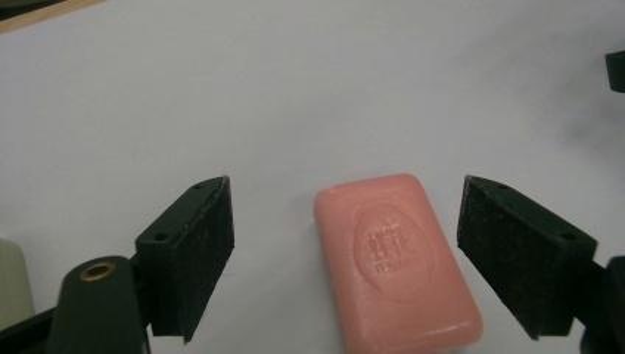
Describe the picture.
A pink bar with an embossed oval lies on a white surface between the dark jaws of a gripper.
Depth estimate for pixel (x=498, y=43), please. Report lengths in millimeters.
251mm
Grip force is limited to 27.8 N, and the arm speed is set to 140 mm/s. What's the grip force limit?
27.8 N
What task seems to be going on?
The gripper seems to be lining up to grasp a pink bar of soap.
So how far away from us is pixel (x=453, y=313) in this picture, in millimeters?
118mm
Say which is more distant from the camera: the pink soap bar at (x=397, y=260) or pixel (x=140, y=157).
pixel (x=140, y=157)
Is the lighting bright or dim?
Dim
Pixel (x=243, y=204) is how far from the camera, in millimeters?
174mm
